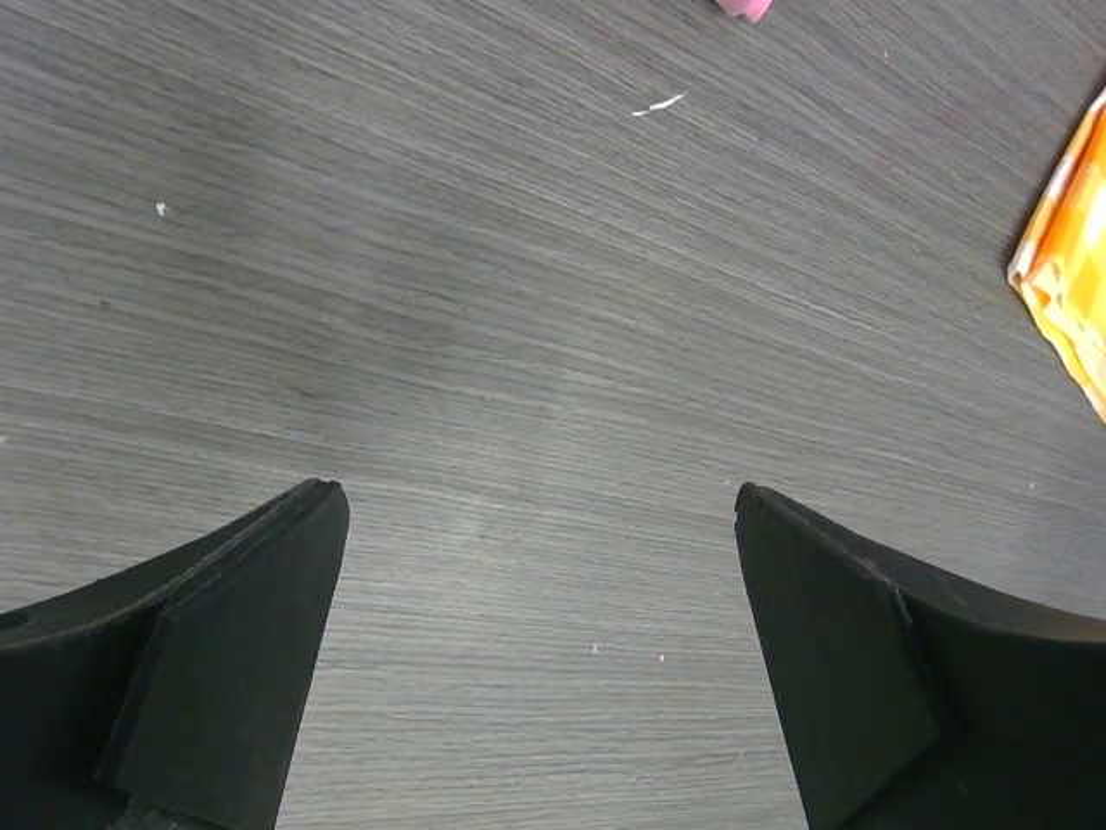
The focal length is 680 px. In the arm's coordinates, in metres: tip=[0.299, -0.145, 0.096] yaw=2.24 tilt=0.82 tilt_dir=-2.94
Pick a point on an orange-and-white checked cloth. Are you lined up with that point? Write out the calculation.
Orange-and-white checked cloth: at (1058, 268)
Spot straight below the gripper: (432, 437)
Gap right in the image ≈ 0.318 m
Gap up in the image ≈ 0.062 m
Image right, in the arm's axes = (cos(yaw), sin(yaw)) = (cos(2.24), sin(2.24)) = (-0.620, 0.784)
Image up, in the arm's axes = (-sin(yaw), cos(yaw)) = (-0.784, -0.620)
Move = gap right · image right + gap up · image up = 0.318 · (-0.620, 0.784) + 0.062 · (-0.784, -0.620) = (-0.246, 0.211) m
New position = tip + move = (0.299, -0.145) + (-0.246, 0.211) = (0.053, 0.066) m
Length of the move = √((-0.246)² + 0.211²) = 0.324 m
Lined up (within 0.02 m)? 0.324 ≥ 0.02, so no
